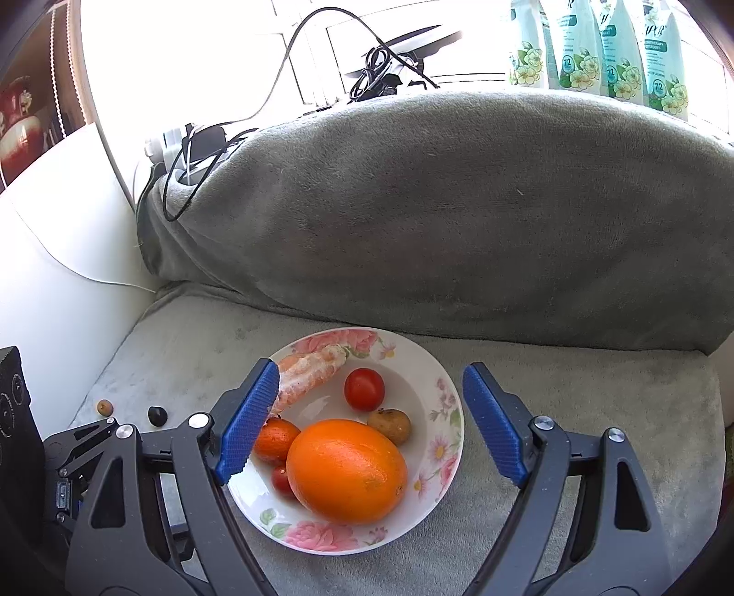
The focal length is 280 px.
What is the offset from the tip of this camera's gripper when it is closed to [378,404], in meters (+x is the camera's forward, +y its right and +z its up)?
(0.067, 0.006, -0.048)

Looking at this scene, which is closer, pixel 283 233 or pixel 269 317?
pixel 283 233

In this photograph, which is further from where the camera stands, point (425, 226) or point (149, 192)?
point (149, 192)

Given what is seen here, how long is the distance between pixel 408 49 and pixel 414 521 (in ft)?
1.63

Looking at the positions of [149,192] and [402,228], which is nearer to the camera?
[402,228]

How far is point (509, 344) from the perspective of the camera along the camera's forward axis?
22.1 centimetres

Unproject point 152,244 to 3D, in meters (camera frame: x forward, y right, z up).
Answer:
(0.377, -0.372, 0.078)

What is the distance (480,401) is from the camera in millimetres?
91

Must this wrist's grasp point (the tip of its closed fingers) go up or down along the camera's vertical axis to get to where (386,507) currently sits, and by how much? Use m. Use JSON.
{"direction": "down", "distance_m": 0.076}

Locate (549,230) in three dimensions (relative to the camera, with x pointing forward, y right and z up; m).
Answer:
(0.146, 0.111, 0.036)

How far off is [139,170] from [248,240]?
393mm

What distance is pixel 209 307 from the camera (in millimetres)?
377

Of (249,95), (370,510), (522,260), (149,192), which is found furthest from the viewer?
(249,95)

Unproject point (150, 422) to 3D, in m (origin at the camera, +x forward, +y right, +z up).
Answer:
(0.236, -0.264, -0.161)

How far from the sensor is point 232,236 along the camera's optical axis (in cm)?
24.8

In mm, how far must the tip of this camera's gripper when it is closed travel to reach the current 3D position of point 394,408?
91

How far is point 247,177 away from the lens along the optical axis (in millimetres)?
197

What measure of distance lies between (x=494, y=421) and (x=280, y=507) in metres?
0.16

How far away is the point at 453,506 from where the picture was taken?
0.450ft

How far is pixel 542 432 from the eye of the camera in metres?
0.06

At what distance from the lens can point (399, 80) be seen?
0.524 ft

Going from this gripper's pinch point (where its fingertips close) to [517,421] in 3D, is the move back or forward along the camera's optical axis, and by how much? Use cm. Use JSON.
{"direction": "back", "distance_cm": 5.8}

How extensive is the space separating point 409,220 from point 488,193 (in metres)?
0.06

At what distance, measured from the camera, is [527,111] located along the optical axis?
10.9 centimetres

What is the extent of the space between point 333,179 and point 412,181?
0.172ft

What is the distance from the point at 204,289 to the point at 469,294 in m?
0.40

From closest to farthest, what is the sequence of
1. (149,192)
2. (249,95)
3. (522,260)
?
(522,260), (149,192), (249,95)
